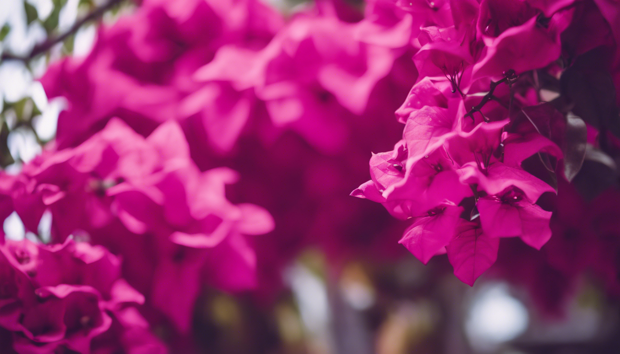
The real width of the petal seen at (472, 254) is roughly 28 millimetres.
